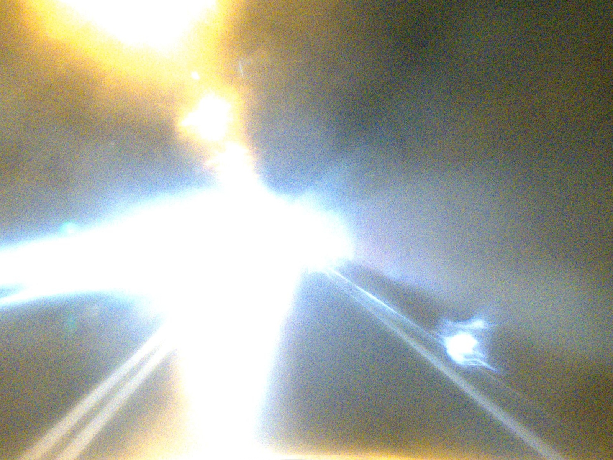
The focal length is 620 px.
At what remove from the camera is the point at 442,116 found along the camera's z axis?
499 inches

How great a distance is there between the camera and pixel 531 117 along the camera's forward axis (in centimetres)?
876

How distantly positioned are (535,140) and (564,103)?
1.14 metres

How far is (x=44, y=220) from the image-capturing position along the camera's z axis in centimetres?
1815

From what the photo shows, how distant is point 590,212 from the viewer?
7.50 m

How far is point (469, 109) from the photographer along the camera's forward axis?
11.2 metres

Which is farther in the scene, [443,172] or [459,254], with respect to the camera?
[443,172]

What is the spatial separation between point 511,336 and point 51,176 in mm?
14567

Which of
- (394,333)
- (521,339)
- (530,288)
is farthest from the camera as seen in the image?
(394,333)

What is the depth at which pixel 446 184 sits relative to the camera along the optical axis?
1305 cm

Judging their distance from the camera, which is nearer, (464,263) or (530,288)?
(530,288)

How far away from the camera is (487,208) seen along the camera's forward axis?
10.8 metres

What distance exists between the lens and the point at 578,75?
7.30 m

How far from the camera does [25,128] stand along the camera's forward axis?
51.4 ft

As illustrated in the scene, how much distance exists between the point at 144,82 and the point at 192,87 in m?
1.69

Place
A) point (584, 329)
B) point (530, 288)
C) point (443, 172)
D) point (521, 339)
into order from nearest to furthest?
point (584, 329) < point (521, 339) < point (530, 288) < point (443, 172)

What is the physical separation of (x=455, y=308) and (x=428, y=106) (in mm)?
4457

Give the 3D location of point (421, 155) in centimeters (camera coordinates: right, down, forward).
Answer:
(285, -177, 1537)

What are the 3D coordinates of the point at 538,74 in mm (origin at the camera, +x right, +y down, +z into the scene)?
(3125, -1998, 8391)

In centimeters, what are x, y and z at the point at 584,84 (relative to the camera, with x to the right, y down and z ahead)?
(321, -160, 722)

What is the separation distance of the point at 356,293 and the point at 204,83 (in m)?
6.12

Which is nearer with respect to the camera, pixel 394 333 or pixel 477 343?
pixel 477 343

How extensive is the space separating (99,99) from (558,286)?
12749mm
